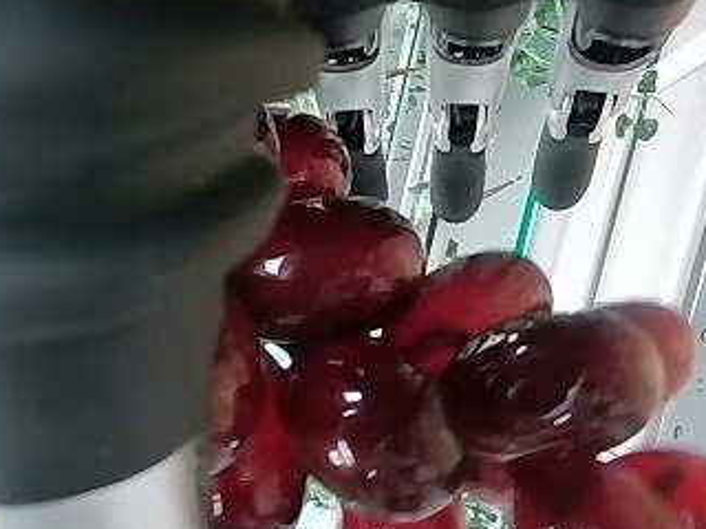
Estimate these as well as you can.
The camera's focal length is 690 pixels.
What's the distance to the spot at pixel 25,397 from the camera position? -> 57 millimeters
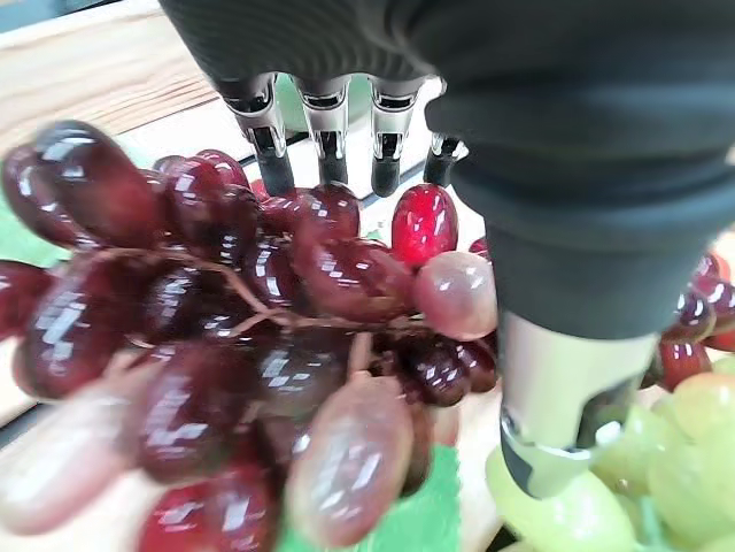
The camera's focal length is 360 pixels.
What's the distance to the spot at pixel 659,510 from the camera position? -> 110 millimeters
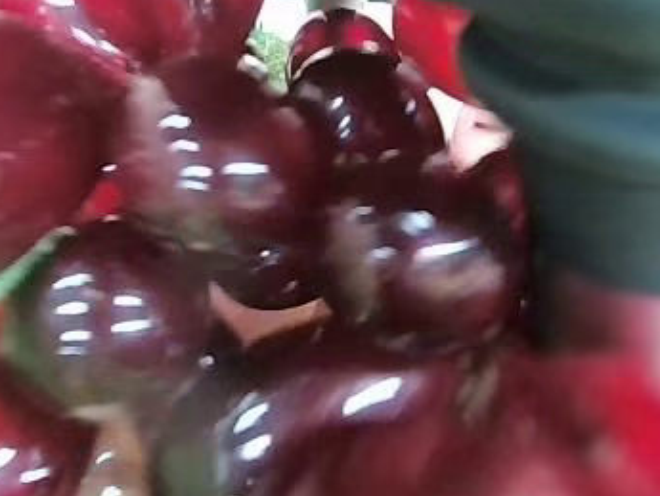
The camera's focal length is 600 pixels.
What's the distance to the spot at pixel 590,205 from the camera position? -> 61 millimeters
